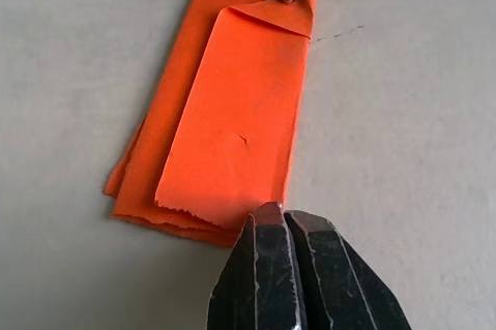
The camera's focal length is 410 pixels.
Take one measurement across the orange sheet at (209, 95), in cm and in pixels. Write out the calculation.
True size ≈ 4.3 cm
Edge pixels: (159, 83), (296, 116)
Size in pixels = √((296 − 159)² + (116 − 83)²) = 141 px
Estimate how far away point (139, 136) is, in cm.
11.7
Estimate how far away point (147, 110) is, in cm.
12.1
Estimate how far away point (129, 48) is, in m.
0.132
